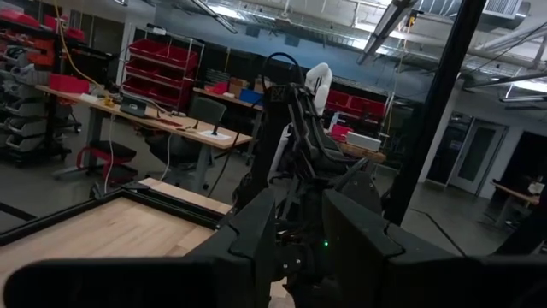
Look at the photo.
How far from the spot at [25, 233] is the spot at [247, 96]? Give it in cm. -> 393.3 centimeters
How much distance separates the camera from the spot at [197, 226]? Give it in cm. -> 76.4 centimeters
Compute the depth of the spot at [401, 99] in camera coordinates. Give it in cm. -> 470.3 centimeters
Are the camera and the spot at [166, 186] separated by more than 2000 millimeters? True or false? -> False
